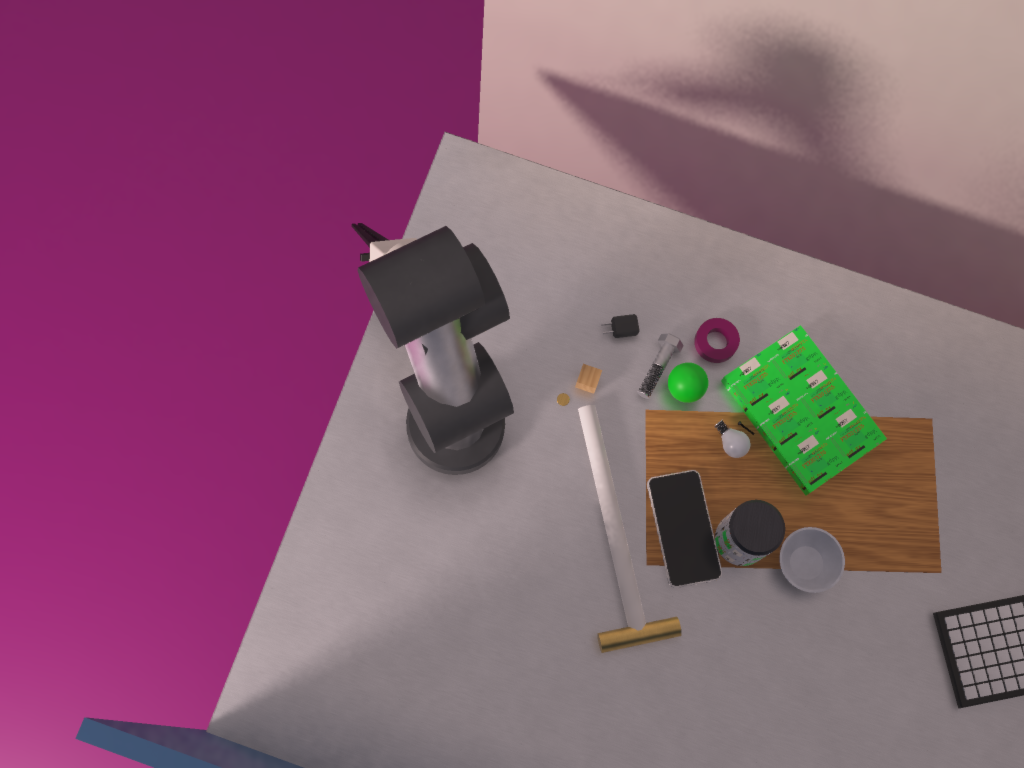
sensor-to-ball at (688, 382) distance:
1.91 m.
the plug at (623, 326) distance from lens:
1.96 m.
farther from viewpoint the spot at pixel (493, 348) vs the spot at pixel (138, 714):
The spot at pixel (138, 714).
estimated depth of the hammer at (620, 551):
1.87 m.
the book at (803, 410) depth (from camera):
1.94 m.
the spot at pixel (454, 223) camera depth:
2.01 m.
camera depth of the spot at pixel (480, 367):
1.73 m.
